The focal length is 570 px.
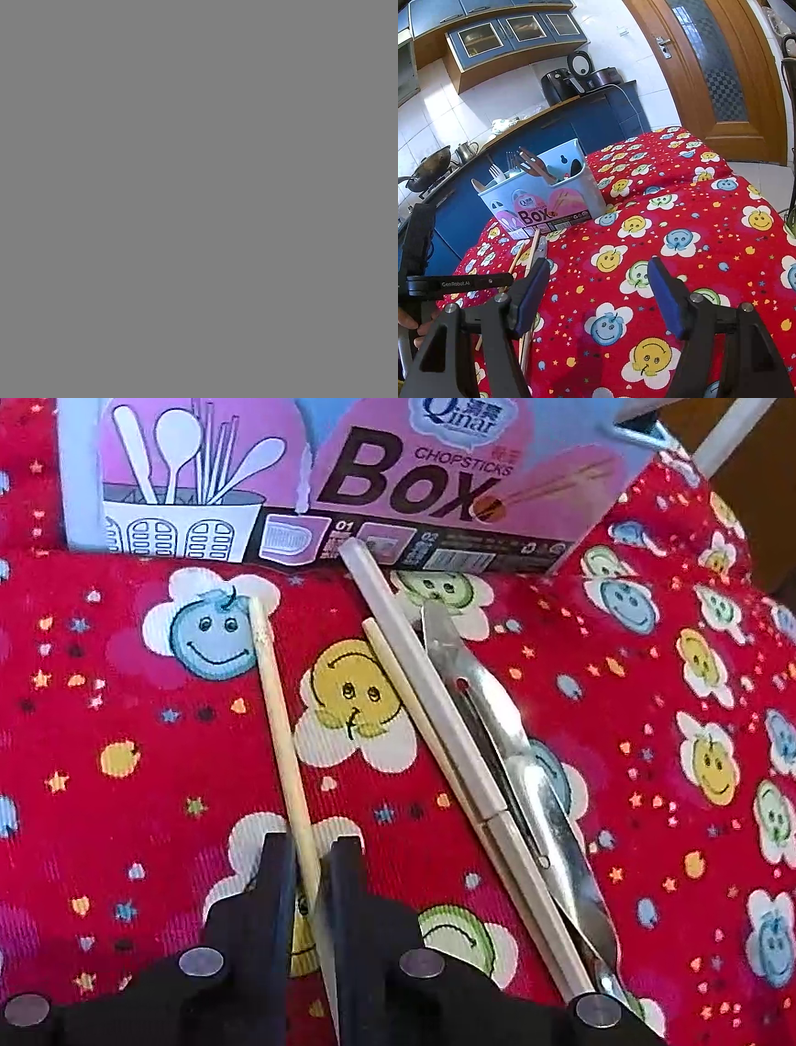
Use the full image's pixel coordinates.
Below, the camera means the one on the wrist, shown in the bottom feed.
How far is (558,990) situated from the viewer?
0.131m

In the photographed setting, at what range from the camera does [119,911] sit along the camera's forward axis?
0.106 metres

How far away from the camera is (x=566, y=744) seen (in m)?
0.167

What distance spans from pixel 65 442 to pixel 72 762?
0.267ft

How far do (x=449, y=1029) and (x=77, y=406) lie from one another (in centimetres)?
14.5

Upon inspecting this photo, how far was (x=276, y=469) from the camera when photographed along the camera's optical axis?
13.0 centimetres

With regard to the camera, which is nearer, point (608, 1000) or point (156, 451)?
point (608, 1000)

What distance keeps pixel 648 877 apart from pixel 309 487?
0.150 meters

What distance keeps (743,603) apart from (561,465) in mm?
176

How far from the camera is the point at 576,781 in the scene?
16.4 cm

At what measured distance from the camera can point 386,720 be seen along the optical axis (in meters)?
0.147

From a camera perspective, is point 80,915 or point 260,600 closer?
point 80,915

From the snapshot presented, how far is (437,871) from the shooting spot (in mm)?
135

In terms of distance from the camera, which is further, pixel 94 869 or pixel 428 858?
pixel 428 858

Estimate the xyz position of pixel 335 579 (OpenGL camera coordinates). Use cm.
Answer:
(-1.9, 4.4, -16.9)

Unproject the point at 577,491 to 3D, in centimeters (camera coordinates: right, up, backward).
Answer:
(6.1, 7.5, -17.1)

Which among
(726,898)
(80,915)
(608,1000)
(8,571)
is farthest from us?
(726,898)

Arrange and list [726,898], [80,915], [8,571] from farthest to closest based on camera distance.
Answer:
[726,898], [8,571], [80,915]

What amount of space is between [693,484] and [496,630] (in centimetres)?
25.3

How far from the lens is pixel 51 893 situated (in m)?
0.100

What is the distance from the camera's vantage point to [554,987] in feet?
0.433

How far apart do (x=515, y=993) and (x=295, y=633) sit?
0.362 ft

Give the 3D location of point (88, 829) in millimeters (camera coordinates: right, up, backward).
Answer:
(-67, -24, -109)
